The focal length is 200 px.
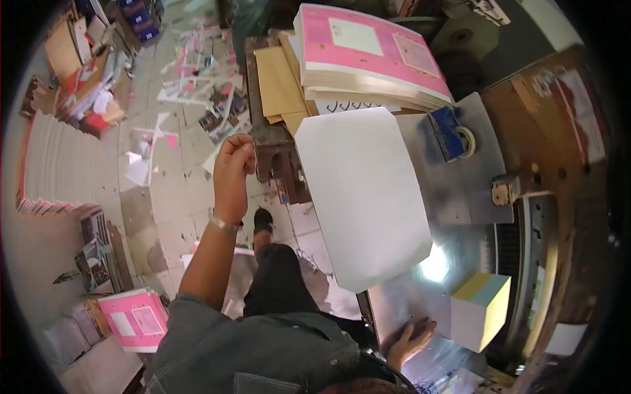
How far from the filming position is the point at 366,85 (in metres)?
0.488

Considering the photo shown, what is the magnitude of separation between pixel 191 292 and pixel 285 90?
21.05 inches

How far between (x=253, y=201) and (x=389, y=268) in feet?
2.969

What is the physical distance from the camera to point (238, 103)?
1.140 metres

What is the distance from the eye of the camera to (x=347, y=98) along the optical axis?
0.510 meters

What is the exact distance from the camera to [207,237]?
306 millimetres

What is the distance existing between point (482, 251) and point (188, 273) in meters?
1.009

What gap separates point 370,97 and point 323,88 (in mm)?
149

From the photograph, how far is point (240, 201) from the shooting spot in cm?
30.6

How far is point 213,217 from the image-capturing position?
1.011ft

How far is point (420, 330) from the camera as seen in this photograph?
387 mm

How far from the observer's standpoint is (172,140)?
1003 millimetres

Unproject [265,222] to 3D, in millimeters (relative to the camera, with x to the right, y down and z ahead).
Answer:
(-249, 140, 1123)

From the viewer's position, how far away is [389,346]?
386 mm

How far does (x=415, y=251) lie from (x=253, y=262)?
92.2cm

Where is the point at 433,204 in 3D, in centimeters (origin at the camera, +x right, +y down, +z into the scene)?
(44.4, 2.4, 63.8)

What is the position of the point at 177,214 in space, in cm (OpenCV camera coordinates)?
(-77.9, 9.7, 100.8)

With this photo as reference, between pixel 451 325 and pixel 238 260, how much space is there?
1068 mm
